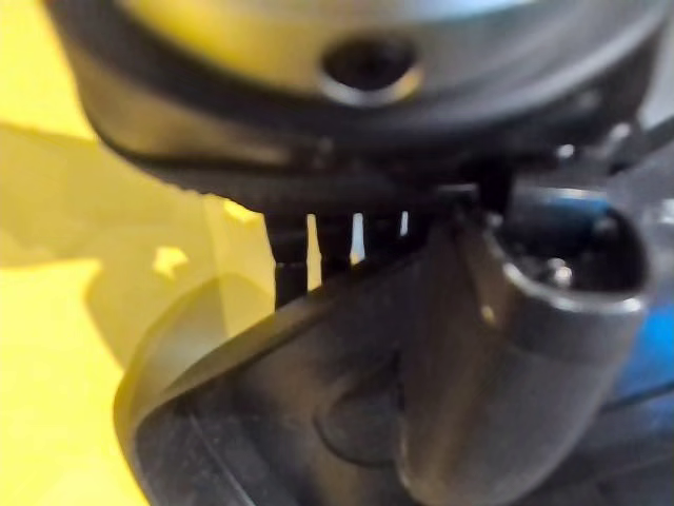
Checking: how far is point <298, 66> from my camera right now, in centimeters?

The depth is 4.3 cm.

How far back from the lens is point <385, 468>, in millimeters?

Depth: 104 mm.

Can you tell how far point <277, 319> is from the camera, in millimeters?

Its depth is about 90 mm.

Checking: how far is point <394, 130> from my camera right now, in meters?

0.048 m.

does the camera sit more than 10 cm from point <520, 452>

no

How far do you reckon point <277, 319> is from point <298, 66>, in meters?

Looks like 0.065 m.

